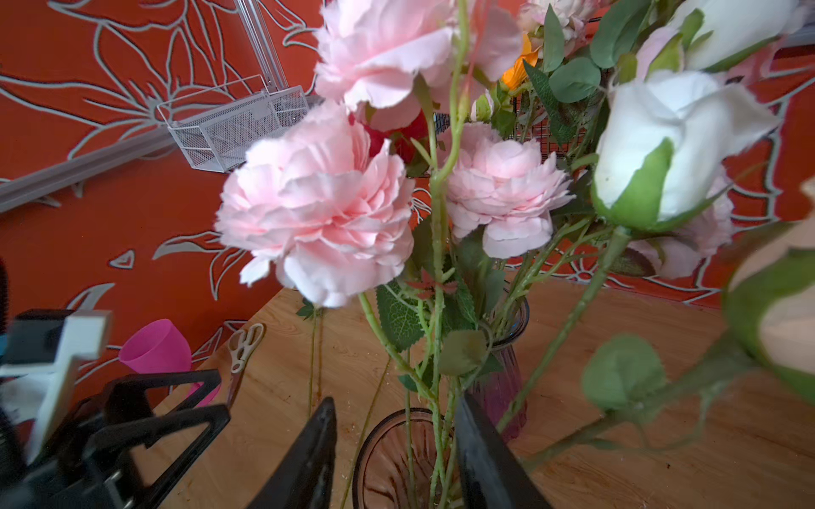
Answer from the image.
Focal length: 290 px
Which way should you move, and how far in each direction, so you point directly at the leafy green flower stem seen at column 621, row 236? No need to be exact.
Right: 4in, up: 1in
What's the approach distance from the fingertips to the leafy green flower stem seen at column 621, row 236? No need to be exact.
~2in
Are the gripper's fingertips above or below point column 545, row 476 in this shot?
Above
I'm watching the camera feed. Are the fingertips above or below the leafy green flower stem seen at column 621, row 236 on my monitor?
Below
